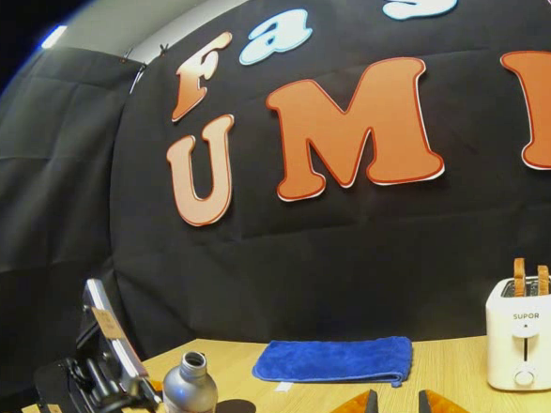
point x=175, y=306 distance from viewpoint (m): 0.980
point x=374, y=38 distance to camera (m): 0.604
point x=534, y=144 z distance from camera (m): 0.401
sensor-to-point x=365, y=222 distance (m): 0.606
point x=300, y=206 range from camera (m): 0.692
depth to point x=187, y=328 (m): 0.953
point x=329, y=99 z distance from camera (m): 0.652
